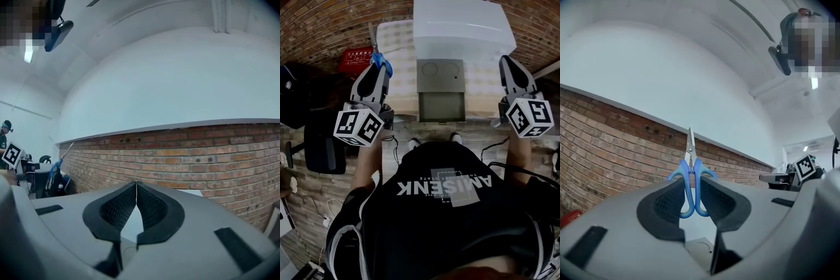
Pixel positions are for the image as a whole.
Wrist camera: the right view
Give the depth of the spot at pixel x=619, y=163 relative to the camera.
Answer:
approx. 0.416 meters
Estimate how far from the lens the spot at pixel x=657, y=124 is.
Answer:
approx. 0.613 meters
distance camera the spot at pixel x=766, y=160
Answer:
approx. 1.542 meters
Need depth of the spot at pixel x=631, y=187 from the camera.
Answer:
approx. 0.431 meters
